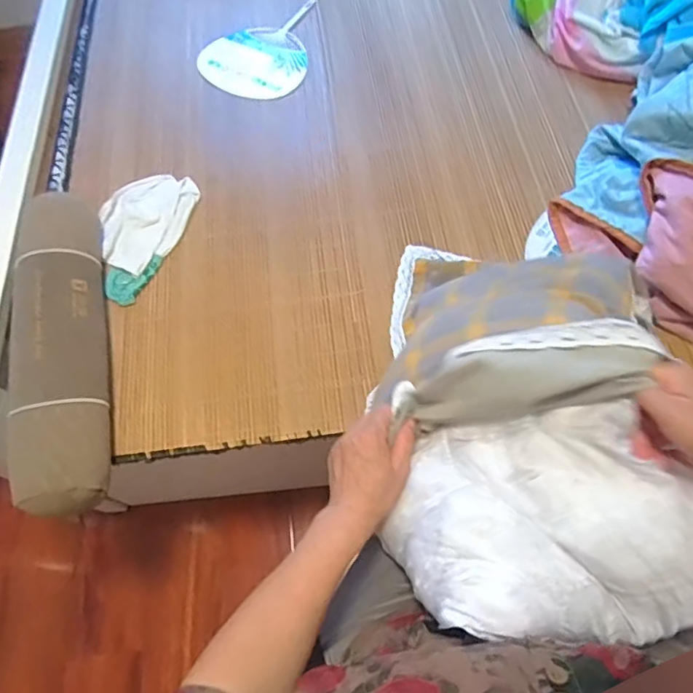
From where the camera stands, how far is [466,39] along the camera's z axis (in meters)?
1.085

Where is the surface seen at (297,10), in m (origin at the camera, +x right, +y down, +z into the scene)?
(-0.104, -0.712, 1.140)

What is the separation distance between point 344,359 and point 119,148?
0.593 m

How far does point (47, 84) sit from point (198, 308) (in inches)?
20.83

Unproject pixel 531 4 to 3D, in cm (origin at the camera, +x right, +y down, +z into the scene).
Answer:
(35.0, -64.8, 102.0)

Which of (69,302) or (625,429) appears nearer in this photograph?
(625,429)

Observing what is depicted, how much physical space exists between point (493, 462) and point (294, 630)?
21.7 cm

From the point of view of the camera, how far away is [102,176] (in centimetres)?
94.4

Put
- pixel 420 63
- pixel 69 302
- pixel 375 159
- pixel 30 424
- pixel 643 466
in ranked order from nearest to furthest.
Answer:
pixel 643 466 < pixel 30 424 < pixel 69 302 < pixel 375 159 < pixel 420 63

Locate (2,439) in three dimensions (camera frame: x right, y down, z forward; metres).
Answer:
(-0.456, 0.123, 0.714)

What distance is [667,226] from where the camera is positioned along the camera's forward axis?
717 millimetres

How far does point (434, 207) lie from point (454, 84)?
309mm

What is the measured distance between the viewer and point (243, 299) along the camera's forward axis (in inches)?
33.32

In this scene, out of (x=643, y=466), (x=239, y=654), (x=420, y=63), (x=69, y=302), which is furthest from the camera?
(x=420, y=63)

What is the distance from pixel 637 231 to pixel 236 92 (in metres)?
0.759

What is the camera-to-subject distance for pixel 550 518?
1.480 ft

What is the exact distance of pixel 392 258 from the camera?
2.804 ft

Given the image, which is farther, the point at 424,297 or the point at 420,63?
the point at 420,63

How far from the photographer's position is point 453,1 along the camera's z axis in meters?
1.131

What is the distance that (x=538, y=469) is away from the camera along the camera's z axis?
1.517 ft

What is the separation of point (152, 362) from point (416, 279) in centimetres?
41.8

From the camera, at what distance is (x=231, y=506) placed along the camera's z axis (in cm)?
109.3

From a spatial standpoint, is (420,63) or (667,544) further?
(420,63)
